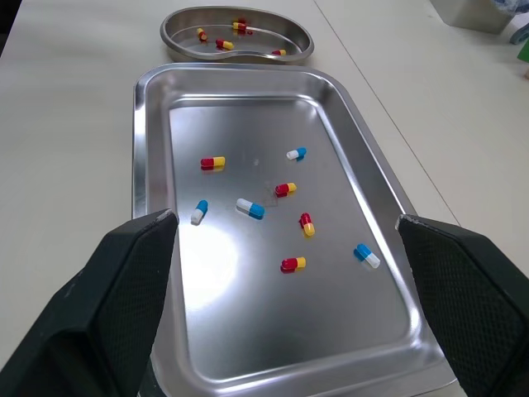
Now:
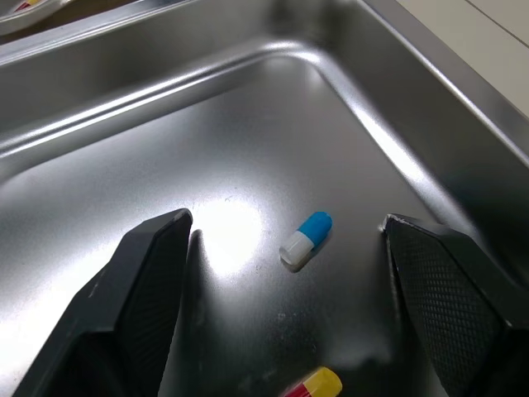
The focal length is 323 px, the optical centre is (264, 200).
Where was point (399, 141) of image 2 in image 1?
[336, 139]
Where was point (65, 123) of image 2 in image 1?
[216, 97]
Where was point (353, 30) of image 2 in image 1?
[331, 98]
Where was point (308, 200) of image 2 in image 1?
[299, 147]
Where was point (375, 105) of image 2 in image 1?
[331, 125]
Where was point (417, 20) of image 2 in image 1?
[352, 101]
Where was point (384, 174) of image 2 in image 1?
[328, 148]
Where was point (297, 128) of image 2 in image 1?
[301, 126]
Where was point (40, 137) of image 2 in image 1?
[205, 99]
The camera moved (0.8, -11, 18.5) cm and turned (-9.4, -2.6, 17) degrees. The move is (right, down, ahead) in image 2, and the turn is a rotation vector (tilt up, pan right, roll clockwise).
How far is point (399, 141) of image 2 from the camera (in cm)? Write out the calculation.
In image 1: (336, 139)
Lens distortion: small
Without the rotation = (336, 139) rotated by (9.4, 2.6, -17) degrees = (325, 59)
Parallax in y = 59 - 141 = -82 px
Pixels from centre = 59 - 200 = -141 px
Depth = (focal length * move down - pixels from centre * move ahead) / parallax = (323 * (-11) - (-141) * 18.5) / (-82) = (-3553 - (-2608.5)) / (-82) = -944.5 / (-82) = 11.5 cm
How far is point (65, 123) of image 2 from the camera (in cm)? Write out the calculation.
In image 1: (216, 97)
Lens distortion: small
Without the rotation = (216, 97) rotated by (9.4, 2.6, -17) degrees = (190, 55)
Parallax in x = 190 - 65 = 125 px
Pixels from centre = 190 - 264 = -74 px
Depth = (focal length * move right - pixels from centre * move ahead) / parallax = (323 * 0.8 - (-74) * 18.5) / 125 = (258.4 - (-1369)) / 125 = 1627.4 / 125 = 13.0 cm
